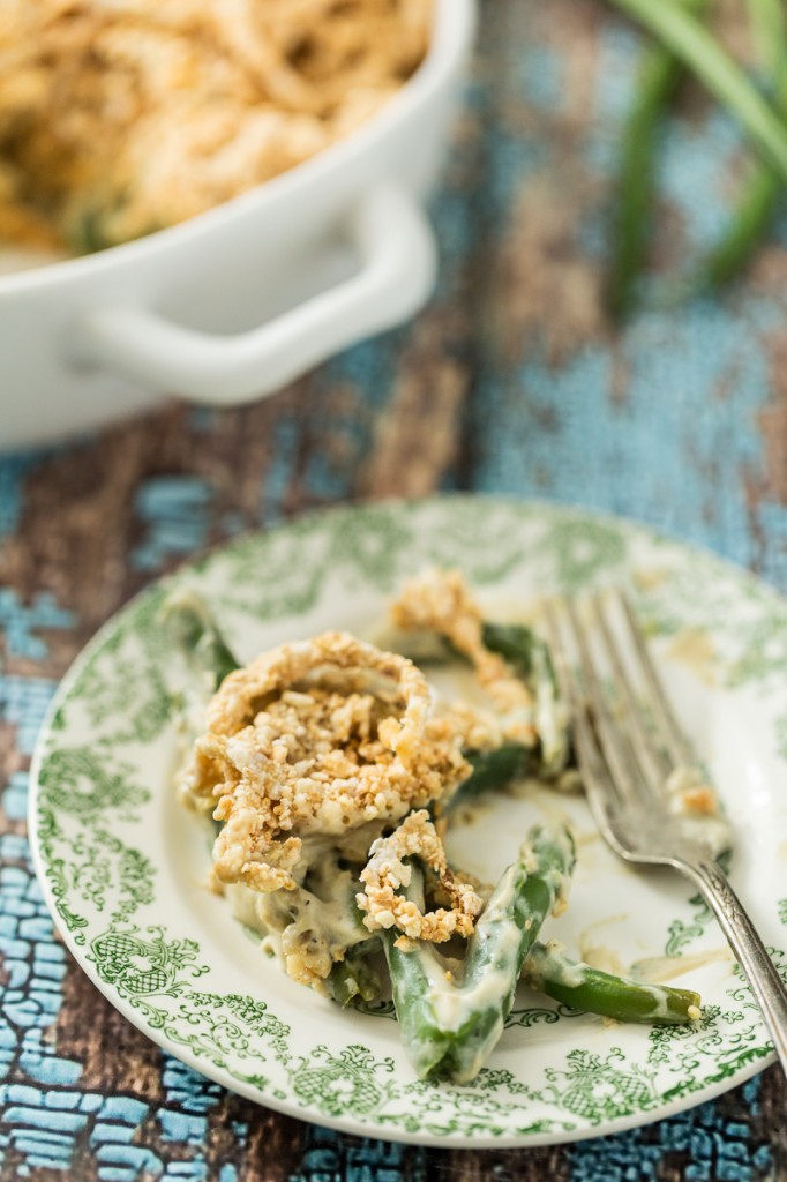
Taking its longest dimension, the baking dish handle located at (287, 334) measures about 98 millimeters.
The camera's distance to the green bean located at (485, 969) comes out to 445 millimeters.
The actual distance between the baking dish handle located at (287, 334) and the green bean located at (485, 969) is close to 195 millimeters.
